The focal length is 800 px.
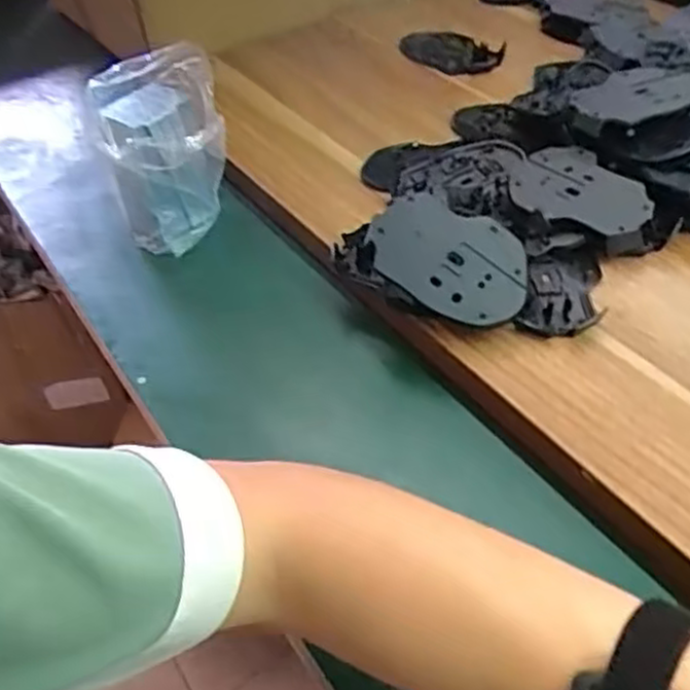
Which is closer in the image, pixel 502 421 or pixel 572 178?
pixel 502 421

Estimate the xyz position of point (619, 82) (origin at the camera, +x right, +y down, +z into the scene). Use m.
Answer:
(0.226, -0.216, 0.662)

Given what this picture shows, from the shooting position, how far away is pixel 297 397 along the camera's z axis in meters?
0.530

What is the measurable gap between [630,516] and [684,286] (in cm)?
19.7

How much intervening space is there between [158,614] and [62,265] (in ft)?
1.420

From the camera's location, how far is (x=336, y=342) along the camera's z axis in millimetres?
545

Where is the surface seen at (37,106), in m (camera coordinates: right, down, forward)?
(-0.325, -0.252, 0.844)

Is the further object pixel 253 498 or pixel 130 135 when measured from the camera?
pixel 130 135

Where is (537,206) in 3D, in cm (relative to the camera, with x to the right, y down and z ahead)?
(13.7, -9.9, 57.1)

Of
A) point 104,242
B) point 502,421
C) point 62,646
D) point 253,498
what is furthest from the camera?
point 104,242

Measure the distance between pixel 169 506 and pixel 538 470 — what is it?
0.249 meters

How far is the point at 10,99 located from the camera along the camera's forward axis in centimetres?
86.8

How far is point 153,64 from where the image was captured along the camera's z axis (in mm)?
586

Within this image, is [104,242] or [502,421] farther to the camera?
[104,242]

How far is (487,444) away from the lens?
49.3 centimetres

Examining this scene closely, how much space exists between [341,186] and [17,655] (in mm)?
447

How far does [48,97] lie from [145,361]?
42.5 cm

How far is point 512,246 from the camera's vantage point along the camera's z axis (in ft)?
1.685

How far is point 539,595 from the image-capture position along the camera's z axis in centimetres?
30.0

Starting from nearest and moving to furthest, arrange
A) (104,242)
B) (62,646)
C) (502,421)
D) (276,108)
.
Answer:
(62,646)
(502,421)
(104,242)
(276,108)

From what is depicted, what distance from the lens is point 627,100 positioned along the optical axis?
2.088ft

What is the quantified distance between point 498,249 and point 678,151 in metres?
0.216

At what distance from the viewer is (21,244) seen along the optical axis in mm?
1137
